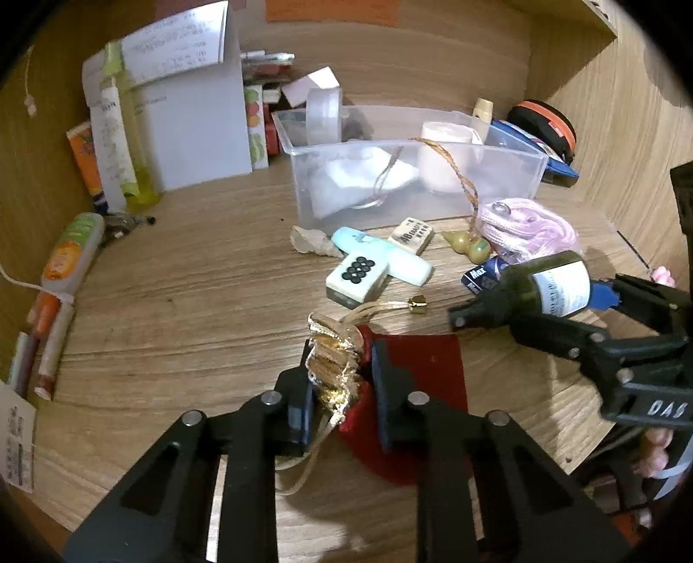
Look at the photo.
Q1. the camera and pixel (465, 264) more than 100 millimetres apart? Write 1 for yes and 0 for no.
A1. 1

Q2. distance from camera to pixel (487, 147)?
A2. About 17.6 centimetres from the camera.

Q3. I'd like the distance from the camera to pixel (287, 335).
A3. That's 14.1 centimetres.

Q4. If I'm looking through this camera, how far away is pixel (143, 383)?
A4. About 11.0 centimetres from the camera.

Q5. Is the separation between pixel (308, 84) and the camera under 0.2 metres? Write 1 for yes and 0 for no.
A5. 0

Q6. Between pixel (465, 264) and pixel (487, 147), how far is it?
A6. Looks like 10.1 centimetres.

